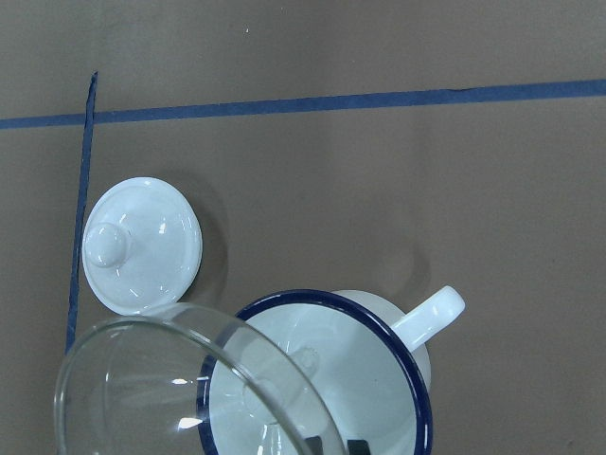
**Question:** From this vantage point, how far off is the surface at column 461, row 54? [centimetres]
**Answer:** approximately 27.7 centimetres

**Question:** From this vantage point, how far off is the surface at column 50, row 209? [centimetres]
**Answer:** approximately 38.9 centimetres

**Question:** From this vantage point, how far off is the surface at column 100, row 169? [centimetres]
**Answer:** approximately 37.3 centimetres

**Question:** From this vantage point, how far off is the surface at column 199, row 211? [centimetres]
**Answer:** approximately 33.8 centimetres

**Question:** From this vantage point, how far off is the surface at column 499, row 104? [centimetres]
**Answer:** approximately 26.7 centimetres

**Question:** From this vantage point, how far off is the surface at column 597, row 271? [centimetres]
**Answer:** approximately 24.4 centimetres

